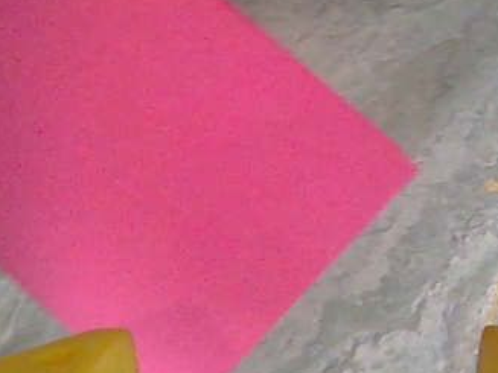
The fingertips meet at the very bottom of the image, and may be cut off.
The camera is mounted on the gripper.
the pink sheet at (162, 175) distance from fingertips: 7.3 cm
